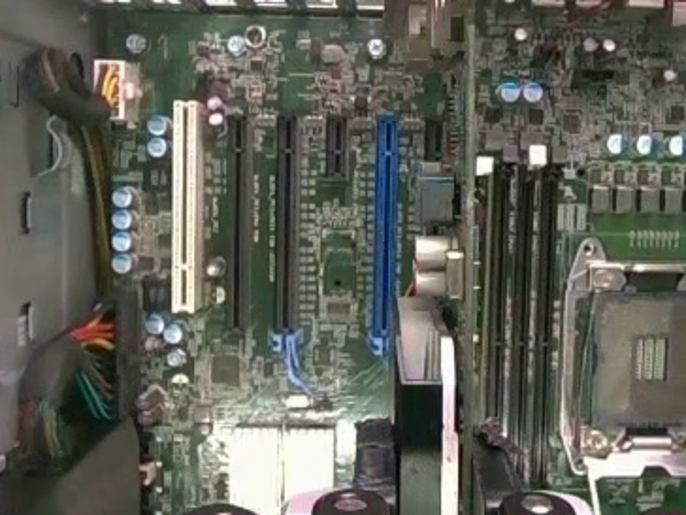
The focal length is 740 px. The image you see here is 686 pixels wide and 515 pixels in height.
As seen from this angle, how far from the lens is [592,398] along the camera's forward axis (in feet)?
1.038

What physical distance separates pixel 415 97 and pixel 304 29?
54 mm

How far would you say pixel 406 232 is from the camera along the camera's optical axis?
1.025 ft

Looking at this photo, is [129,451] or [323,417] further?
[323,417]

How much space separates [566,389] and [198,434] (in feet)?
0.521

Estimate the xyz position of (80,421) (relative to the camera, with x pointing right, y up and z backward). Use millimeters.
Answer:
(-96, -60, -284)

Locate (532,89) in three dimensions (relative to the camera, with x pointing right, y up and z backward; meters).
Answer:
(0.078, 0.069, -0.296)

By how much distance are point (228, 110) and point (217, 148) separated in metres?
0.016

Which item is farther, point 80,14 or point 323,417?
point 323,417

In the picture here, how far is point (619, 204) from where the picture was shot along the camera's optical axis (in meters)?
0.304

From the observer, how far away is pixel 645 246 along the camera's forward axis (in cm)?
31.0

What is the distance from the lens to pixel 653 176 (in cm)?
30.7

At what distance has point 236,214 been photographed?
0.315m

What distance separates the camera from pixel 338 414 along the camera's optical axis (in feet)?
1.057

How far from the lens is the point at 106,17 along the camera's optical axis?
0.309 m

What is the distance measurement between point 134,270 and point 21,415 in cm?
7.9
